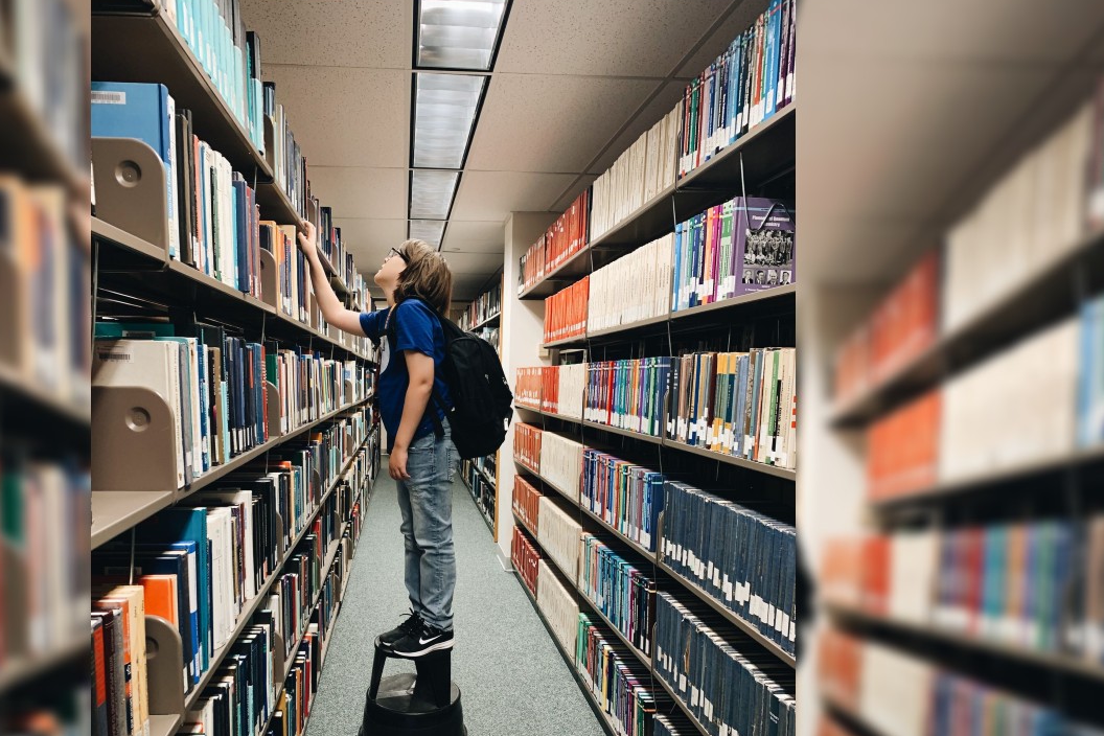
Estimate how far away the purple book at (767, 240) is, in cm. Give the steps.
Opposite edges: (759, 197), (758, 290)
Actual size ≈ 21.8 cm
Size in pixels = √((759 − 758)² + (290 − 197)²) = 93 px
Focal length ≈ 770 px
Distance = focal length × actual size / size in pixels = 770 × 21.8 / 93 = 180.5 cm
